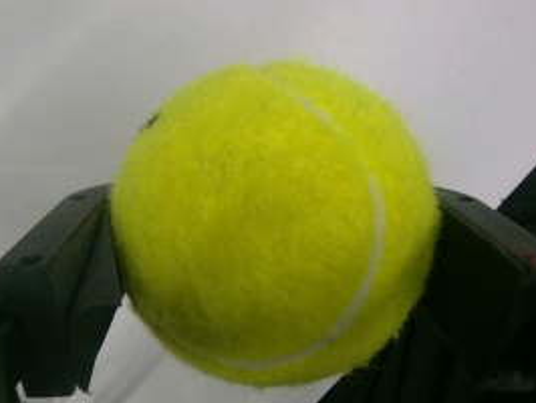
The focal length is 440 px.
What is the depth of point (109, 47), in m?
0.181
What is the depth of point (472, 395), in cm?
31.4
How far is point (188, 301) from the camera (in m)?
0.065
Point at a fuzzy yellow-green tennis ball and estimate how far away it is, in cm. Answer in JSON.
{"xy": [275, 202], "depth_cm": 6.0}
